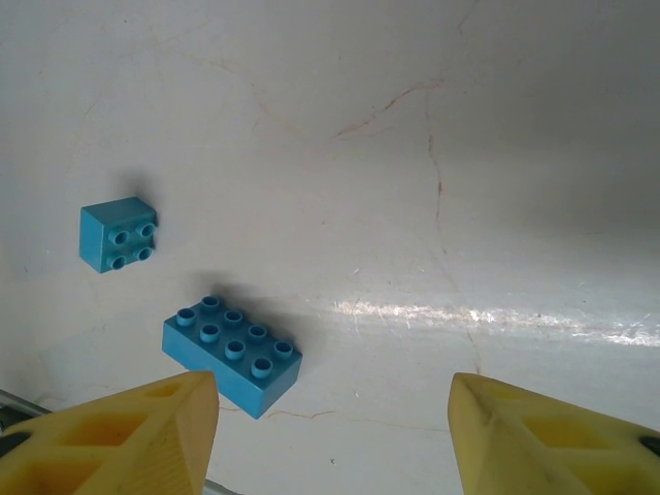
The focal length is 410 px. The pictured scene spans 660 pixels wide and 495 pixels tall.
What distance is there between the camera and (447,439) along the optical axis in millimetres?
171

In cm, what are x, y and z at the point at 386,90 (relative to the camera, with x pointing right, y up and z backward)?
(2.1, 5.5, -14.3)

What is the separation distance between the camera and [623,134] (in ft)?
0.369

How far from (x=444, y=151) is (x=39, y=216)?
297 mm

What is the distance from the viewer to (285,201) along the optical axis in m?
0.178

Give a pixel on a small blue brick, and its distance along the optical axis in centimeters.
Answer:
(118,235), 21.1 centimeters

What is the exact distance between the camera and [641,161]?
112mm

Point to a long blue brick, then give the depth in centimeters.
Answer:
(231, 353), 18.3 centimeters

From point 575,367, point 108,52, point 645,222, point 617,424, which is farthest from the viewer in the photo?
point 108,52

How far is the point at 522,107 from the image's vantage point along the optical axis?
0.123 metres

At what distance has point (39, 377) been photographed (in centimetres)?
38.6

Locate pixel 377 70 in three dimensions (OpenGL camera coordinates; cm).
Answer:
(1.8, 6.2, -14.2)

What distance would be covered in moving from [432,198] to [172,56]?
0.138 m

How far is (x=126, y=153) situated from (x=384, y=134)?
6.05 inches

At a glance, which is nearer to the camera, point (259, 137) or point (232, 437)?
point (259, 137)

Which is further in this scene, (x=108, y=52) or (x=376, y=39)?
(x=108, y=52)

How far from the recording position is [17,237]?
32.4 cm

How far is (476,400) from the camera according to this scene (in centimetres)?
7.8
